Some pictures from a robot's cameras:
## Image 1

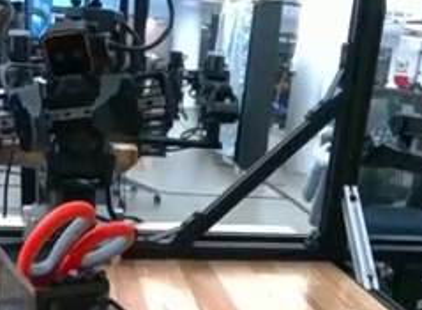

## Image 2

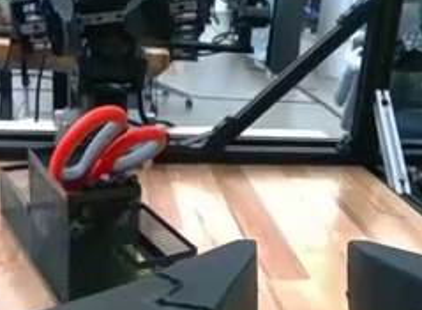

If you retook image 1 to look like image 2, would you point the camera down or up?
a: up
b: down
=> b
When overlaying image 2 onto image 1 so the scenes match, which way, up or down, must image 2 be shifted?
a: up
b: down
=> b
